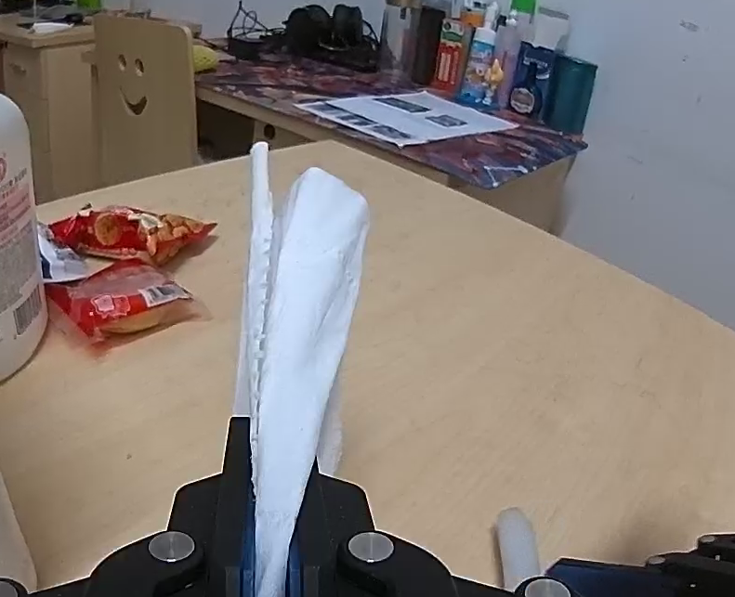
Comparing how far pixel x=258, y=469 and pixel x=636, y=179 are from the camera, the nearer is pixel x=258, y=469.
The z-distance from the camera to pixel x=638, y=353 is 39.5 centimetres.
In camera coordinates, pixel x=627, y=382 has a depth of 36.0 centimetres.
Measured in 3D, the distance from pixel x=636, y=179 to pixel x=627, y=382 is 82.1 centimetres.
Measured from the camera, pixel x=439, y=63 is 111.4 centimetres away.
